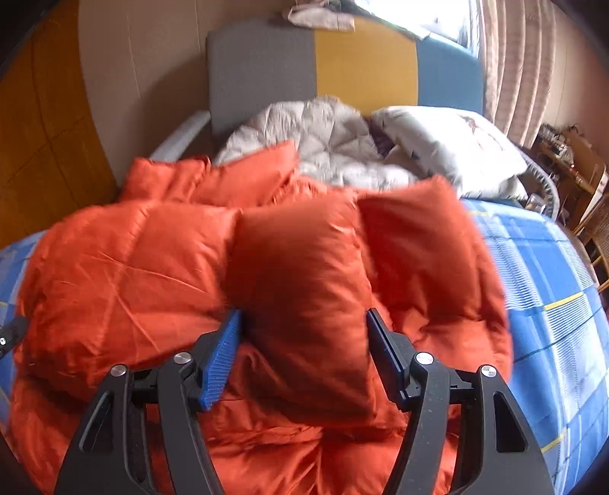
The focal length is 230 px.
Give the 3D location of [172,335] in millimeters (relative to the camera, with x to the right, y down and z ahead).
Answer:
(-67, 41, 102)

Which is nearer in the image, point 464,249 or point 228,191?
point 464,249

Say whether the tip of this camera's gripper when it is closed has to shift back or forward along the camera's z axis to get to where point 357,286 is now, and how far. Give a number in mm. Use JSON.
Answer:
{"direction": "back", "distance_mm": 27}

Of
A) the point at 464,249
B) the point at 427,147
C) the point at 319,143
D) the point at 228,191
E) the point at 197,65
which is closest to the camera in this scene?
the point at 464,249

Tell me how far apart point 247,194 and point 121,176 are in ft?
4.789

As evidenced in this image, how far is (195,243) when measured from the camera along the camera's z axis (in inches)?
4.85

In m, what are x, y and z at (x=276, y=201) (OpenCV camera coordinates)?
(-0.024, -0.048, 0.204)

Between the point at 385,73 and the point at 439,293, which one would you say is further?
the point at 385,73

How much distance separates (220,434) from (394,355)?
9.1cm

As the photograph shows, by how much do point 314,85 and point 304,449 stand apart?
0.843 metres

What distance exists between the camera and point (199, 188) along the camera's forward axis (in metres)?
0.195

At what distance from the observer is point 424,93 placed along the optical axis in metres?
0.628

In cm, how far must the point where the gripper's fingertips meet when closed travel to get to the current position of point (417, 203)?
9.8

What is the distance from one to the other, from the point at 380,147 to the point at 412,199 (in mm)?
624

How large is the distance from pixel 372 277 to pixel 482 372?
8.9 centimetres

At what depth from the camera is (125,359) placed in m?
0.091

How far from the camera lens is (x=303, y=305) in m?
0.099

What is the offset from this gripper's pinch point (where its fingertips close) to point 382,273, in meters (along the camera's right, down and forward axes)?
(0.047, -0.025, 0.010)

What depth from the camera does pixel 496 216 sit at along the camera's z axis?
25.5cm

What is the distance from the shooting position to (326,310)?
0.096 metres

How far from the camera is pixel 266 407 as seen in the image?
0.306 ft

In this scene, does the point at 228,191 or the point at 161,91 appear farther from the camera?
the point at 161,91

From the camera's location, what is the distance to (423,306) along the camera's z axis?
0.126 metres

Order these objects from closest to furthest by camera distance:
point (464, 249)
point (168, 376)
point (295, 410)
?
point (168, 376) < point (295, 410) < point (464, 249)

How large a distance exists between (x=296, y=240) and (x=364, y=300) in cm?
4.1

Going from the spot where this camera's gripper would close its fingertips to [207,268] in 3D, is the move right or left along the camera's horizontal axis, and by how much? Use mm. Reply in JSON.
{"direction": "left", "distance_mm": 53}

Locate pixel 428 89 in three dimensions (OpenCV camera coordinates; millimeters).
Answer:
(454, -608, 617)
